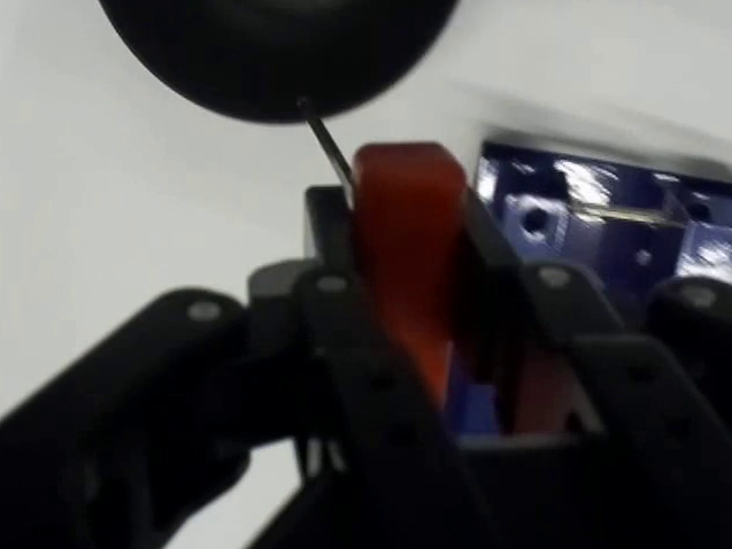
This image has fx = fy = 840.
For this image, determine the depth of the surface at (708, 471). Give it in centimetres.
8.4cm
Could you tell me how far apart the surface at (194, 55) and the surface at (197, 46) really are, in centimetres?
0.6cm
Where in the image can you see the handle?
(409, 231)
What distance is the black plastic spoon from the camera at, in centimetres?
I don't see the black plastic spoon anywhere in the frame.
